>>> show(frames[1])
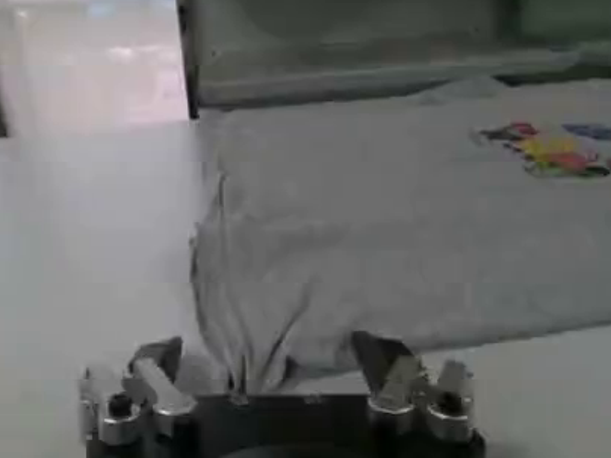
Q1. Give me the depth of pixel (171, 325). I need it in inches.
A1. From the lens, pixel (171, 325) is about 9.5in away.

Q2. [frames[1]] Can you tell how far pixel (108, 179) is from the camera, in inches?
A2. Pixel (108, 179) has a depth from the camera of 16.7in.

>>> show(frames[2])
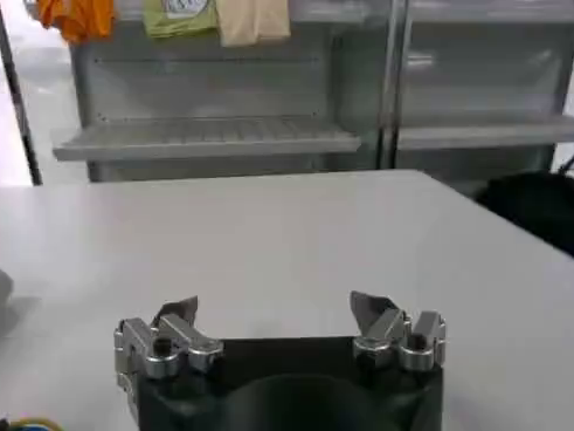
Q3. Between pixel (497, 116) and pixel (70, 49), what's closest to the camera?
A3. Between pixel (497, 116) and pixel (70, 49), the one more in the foreground is pixel (70, 49).

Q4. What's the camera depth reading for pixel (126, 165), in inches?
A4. Pixel (126, 165) appears at a camera distance of 57.6in.

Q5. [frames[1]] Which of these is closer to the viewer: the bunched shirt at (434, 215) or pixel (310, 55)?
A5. In the depth comparison of the bunched shirt at (434, 215) and pixel (310, 55), the closer one is the bunched shirt at (434, 215).

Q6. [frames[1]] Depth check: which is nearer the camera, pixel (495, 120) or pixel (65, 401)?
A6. From the camera's viewpoint, the closer of pixel (495, 120) and pixel (65, 401) is pixel (65, 401).

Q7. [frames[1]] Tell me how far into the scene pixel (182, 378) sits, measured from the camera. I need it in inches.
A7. The distance between the lens and pixel (182, 378) is 8.2in.

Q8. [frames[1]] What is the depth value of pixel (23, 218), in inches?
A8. The depth of pixel (23, 218) is 13.9in.

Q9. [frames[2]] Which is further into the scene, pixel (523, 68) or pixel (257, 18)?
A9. Of pixel (523, 68) and pixel (257, 18), the one sitting further away is pixel (523, 68).

